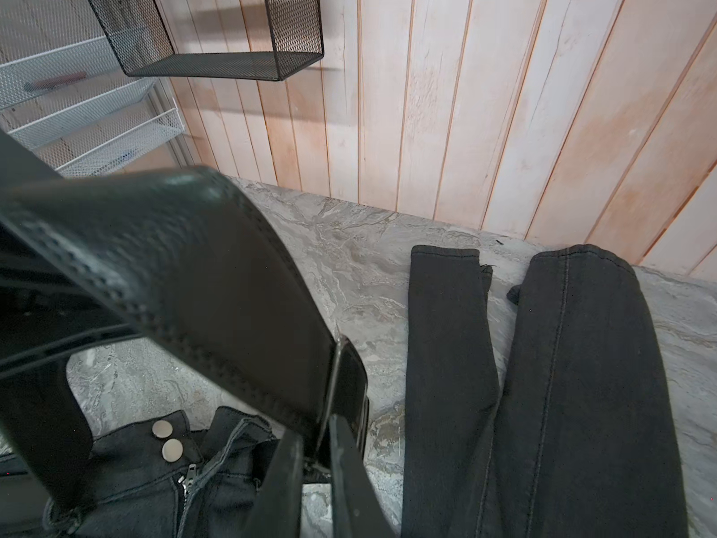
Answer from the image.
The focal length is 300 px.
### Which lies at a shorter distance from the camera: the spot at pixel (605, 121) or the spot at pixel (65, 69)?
The spot at pixel (605, 121)

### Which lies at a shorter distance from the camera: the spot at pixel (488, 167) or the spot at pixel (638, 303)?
The spot at pixel (638, 303)

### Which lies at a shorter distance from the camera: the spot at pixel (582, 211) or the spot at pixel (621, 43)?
The spot at pixel (621, 43)

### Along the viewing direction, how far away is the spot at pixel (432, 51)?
16.4 inches

